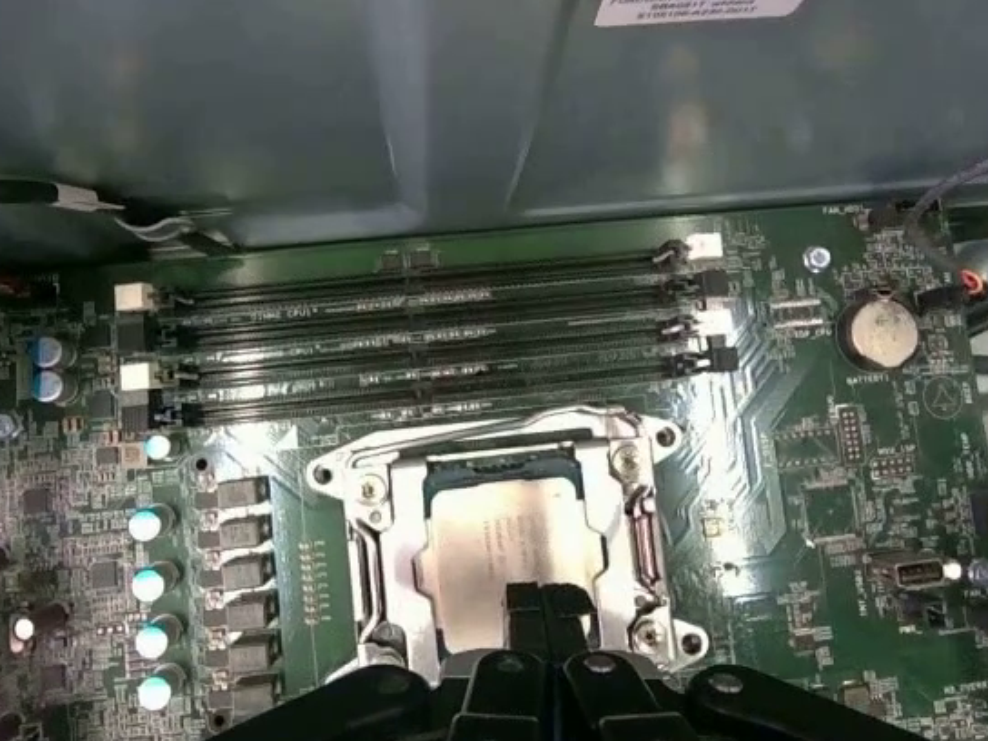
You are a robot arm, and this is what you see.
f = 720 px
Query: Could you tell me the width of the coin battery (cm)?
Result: 2.3
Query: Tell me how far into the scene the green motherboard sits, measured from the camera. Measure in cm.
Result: 20.2
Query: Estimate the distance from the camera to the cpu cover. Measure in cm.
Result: 19.5
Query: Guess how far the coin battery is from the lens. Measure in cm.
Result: 20.3
